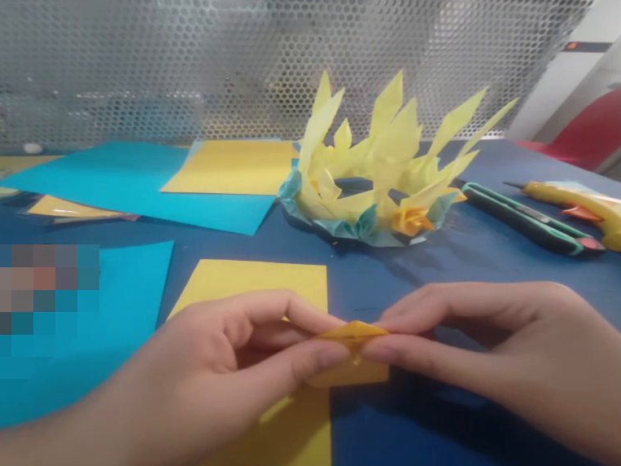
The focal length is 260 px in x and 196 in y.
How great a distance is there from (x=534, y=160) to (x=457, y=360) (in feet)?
1.673

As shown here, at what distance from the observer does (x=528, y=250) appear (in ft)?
0.797

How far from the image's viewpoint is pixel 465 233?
0.262m

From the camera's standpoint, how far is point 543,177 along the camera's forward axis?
0.381 m

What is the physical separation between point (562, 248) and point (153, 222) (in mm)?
381

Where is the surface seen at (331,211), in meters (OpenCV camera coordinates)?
(0.018, -0.025, 0.227)

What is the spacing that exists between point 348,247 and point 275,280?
77mm

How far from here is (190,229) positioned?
245mm

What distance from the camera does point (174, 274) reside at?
19.5 centimetres

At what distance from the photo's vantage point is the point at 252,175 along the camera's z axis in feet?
1.078

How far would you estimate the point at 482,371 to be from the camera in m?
0.104

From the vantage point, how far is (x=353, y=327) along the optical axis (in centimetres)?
11.3

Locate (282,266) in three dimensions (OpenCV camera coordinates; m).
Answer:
(-0.024, 0.037, 0.210)

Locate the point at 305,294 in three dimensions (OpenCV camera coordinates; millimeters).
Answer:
(-4, 59, 189)

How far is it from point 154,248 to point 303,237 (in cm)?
13.3

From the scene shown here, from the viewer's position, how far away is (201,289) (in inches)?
7.34
